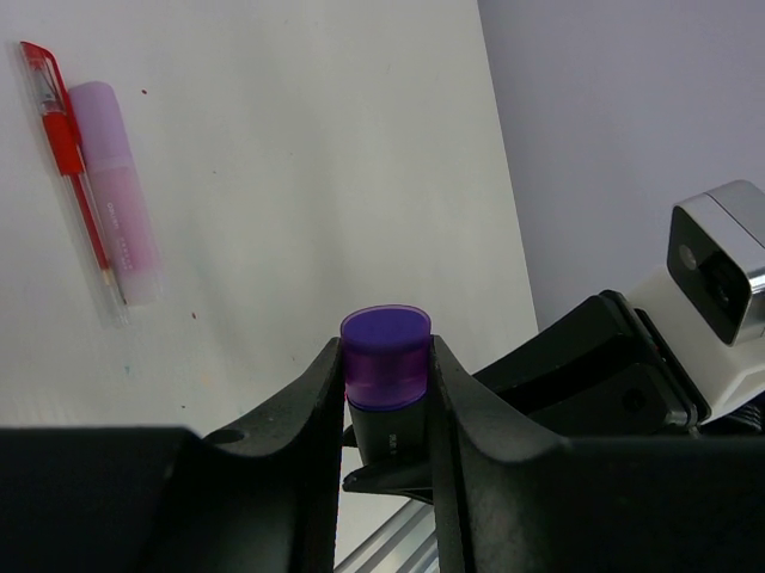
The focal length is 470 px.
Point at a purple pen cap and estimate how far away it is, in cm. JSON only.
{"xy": [384, 339], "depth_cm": 12.9}
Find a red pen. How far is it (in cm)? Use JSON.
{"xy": [51, 98], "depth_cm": 23.3}
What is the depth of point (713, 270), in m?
0.153
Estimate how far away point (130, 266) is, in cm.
24.8
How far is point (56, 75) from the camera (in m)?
0.235
